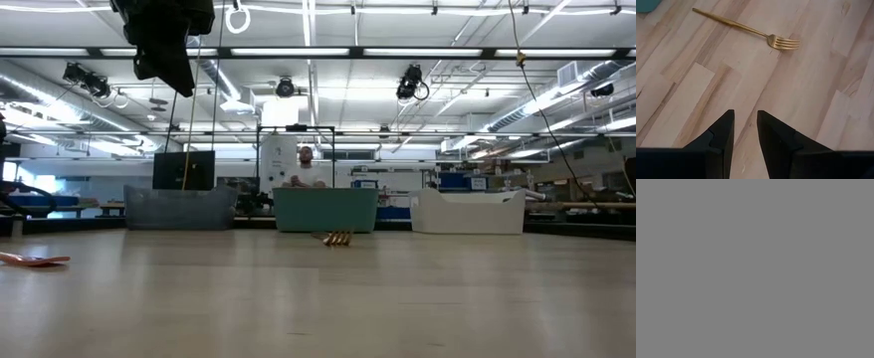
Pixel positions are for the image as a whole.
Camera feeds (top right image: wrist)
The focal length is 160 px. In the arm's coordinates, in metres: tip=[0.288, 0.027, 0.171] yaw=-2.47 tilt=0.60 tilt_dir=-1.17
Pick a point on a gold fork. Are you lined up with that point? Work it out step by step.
Gold fork: at (747, 27)
Spot straight below the gripper: (721, 124)
Error right in the picture: about 0.046 m
Error up in the picture: about 0.187 m
Picture right, in the arm's axes = (cos(yaw), sin(yaw)) = (cos(-2.47), sin(-2.47)) = (-0.783, -0.622)
Picture up, in the arm's axes = (-sin(yaw), cos(yaw)) = (0.622, -0.783)
Move = error right * picture right + error up * picture up = 0.046 * (-0.783, -0.622) + 0.187 * (0.622, -0.783) = (0.080, -0.175) m
New position = tip + move = (0.288, 0.027) + (0.080, -0.175) = (0.368, -0.148) m
Distance to move = sqrt(0.080^2 + (-0.175)^2) = 0.192 m
Lined up (within 0.02 m)? 0.192 >= 0.02, so no
